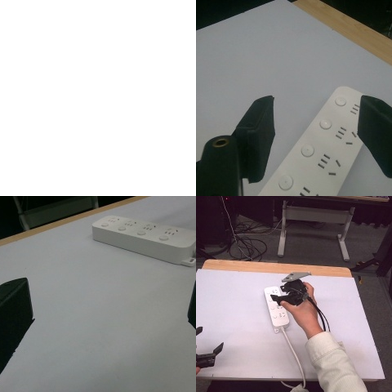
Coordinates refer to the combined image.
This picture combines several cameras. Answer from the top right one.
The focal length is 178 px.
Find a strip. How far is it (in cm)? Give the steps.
Position in the image: (320, 150)
Opposite edges: (301, 137), (348, 172)
Span in the image = √((348 − 301)² + (172 − 137)²) = 59 px
Real span ≈ 6.6 cm
Distance from the camera = focal length × real span ÷ span in the image = 178 × 6.6 ÷ 59 = 19.9 cm
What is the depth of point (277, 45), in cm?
37.8
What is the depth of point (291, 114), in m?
0.276
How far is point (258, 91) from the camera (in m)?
0.303
